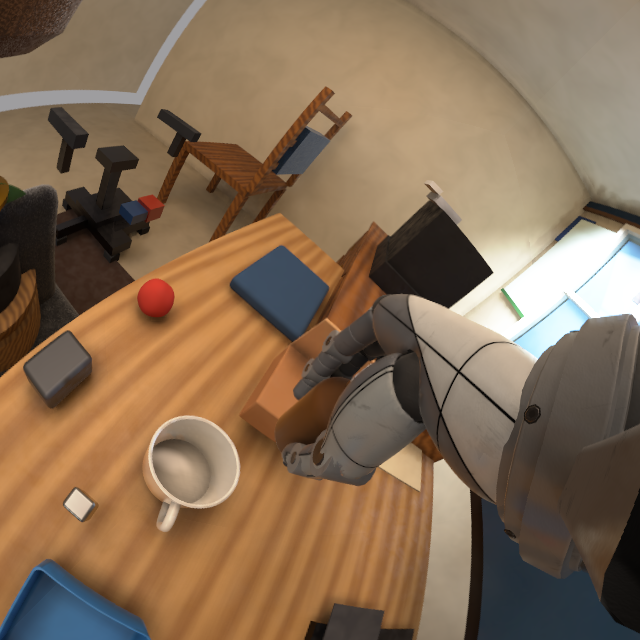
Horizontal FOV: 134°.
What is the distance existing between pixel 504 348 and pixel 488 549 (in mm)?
375

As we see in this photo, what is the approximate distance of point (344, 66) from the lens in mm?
1573

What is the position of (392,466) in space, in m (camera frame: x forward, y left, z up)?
(0.554, -0.167, -0.338)

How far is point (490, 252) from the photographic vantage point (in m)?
2.056

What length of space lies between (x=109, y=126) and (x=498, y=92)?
374.7 centimetres

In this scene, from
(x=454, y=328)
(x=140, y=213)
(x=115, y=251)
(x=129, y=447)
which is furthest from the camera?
(x=115, y=251)

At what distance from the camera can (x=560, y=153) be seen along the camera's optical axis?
4.546ft

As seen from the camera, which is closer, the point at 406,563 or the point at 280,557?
the point at 280,557

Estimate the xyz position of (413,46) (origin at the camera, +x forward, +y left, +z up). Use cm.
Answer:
(132.8, -76.2, 222.8)

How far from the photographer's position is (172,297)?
0.401 meters

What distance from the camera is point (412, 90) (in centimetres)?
156.1

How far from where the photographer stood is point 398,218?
7.089 feet

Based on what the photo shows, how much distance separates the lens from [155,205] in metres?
1.090

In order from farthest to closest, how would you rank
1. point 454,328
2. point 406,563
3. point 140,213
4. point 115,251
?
point 115,251
point 140,213
point 406,563
point 454,328

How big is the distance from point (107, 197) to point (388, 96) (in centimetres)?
213.9

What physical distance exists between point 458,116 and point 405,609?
2720 millimetres

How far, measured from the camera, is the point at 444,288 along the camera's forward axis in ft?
2.883

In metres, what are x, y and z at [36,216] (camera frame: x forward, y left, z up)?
(0.462, 0.861, 0.314)

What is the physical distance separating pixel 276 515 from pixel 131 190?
2.237 m

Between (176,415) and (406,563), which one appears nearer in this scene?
(176,415)

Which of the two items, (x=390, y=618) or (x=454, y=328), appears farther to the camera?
(x=390, y=618)

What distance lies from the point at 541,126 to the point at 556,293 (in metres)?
1.466

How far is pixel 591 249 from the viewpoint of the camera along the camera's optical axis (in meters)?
1.243
